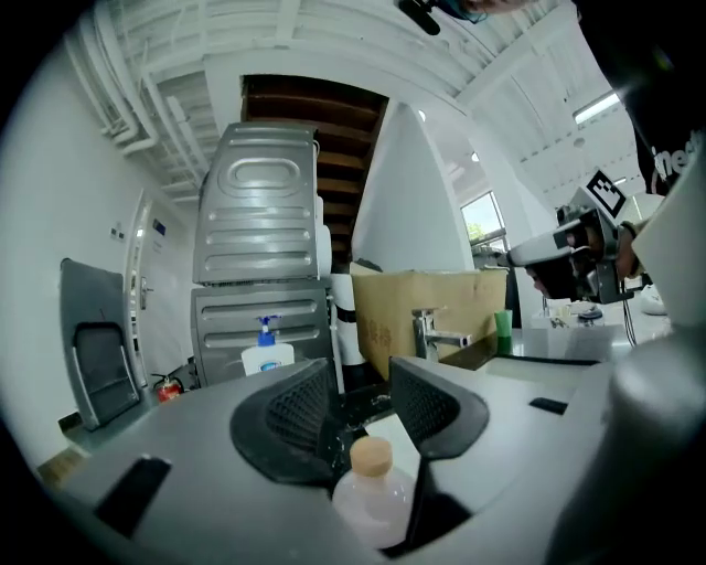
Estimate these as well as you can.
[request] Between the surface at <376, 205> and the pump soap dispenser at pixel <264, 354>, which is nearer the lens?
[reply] The pump soap dispenser at pixel <264, 354>.
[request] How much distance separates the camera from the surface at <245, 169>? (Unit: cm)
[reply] ~54.1 centimeters.
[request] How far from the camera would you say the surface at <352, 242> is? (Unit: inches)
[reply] ~95.4 inches.
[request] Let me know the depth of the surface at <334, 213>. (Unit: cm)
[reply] ~181.7 centimeters.
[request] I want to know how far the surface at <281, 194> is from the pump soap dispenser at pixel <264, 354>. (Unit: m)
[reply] ~0.603 meters.
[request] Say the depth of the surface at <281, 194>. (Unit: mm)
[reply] ~597 millimeters.
